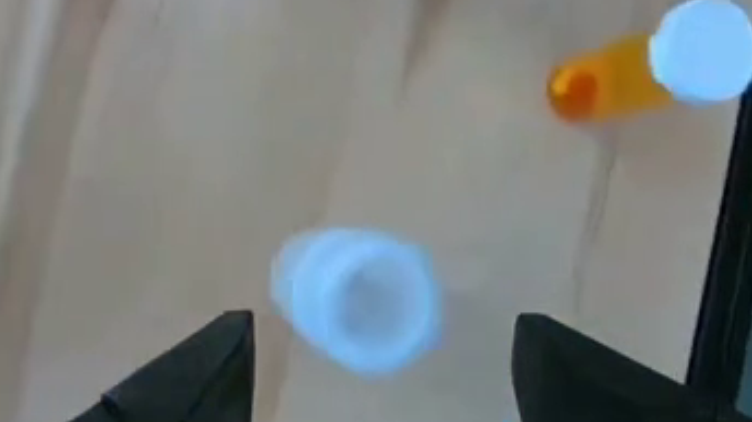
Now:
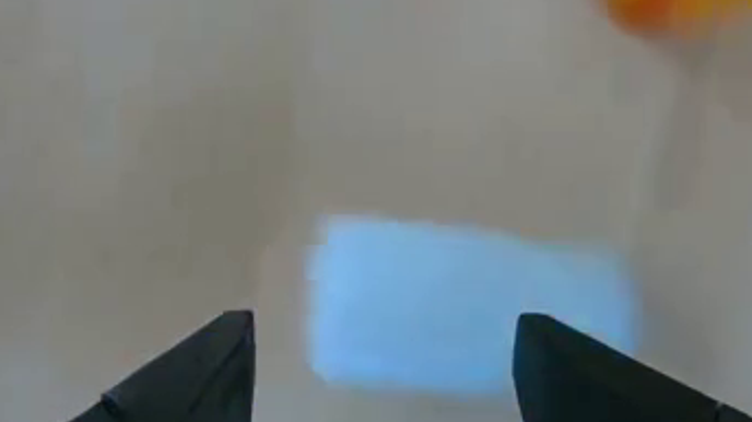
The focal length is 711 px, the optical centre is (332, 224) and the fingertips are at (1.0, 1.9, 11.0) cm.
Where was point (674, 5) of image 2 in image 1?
[595, 105]
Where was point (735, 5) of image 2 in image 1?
[635, 107]
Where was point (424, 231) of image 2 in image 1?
[419, 256]
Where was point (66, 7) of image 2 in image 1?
[179, 93]
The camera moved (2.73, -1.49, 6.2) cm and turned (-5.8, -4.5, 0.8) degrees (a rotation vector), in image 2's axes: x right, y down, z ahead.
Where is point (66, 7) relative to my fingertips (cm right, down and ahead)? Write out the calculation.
Match in image 1: (179, 93)
Lens distortion: small
Without the rotation = (179, 93) rotated by (5.8, 4.5, -0.8) degrees = (231, 21)
Shift in x = 231 - 66 = 165 px
Pixels from centre = 231 - 332 = -101 px
Depth = (focal length × move right - pixels from centre × move ahead) / shift = (711 × 2.73 - (-101) × 6.2) / 165 = (1941.03 - (-626.2)) / 165 = 2567.23 / 165 = 15.6 cm
Right of the camera = (x - centre x) × depth / focal length = (66 - 332) × 15.6 / 711 = -5.8 cm
Down from the camera = (y - centre y) × depth / focal length = (7 - 224) × 15.6 / 711 = -4.8 cm
Offset = (right, down, depth) - fingertips = (-5.8, -4.8, 15.6) - (1.0, 1.9, 11.0) = (-6.8, -6.7, 4.6) cm
Between the fingers? no
